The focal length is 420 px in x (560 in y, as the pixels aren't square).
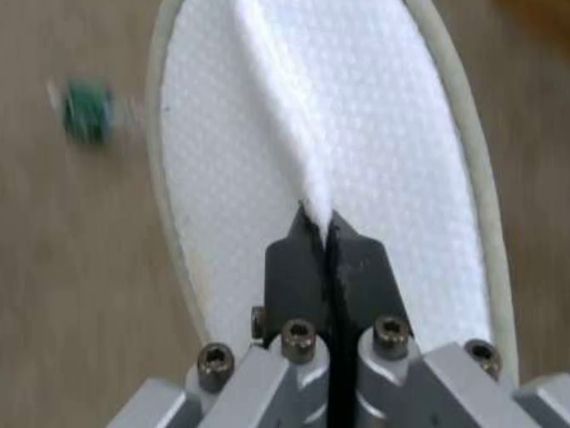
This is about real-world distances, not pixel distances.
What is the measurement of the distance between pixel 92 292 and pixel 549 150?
2.699ft

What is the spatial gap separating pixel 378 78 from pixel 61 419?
477 millimetres

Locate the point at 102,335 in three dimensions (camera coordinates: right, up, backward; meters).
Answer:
(-0.228, -0.113, -0.507)

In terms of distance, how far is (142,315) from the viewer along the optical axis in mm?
526

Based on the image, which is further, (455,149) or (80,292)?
(80,292)

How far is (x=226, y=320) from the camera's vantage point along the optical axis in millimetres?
163

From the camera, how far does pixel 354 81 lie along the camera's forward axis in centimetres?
14.7

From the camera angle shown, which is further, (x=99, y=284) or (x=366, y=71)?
(x=99, y=284)

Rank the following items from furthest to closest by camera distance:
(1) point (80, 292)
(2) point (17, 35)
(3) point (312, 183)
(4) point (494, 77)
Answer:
1. (4) point (494, 77)
2. (2) point (17, 35)
3. (1) point (80, 292)
4. (3) point (312, 183)

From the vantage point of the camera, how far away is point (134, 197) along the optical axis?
0.591 metres

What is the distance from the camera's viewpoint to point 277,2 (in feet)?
0.487

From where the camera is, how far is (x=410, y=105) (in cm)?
14.5

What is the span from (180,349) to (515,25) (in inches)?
35.41

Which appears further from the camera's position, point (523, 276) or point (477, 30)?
point (477, 30)

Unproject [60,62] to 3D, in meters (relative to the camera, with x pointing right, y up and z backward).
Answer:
(-0.361, 0.182, -0.660)

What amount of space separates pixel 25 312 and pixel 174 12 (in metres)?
0.462

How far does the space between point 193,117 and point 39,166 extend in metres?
0.523

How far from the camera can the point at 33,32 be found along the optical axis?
2.207 feet

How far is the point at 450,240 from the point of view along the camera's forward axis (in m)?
0.144

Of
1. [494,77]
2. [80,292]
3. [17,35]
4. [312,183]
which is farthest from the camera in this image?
[494,77]

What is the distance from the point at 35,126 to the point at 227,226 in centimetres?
57.2

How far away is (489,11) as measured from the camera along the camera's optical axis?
0.948 m

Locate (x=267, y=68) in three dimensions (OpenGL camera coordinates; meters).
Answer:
(-0.006, 0.038, -0.144)
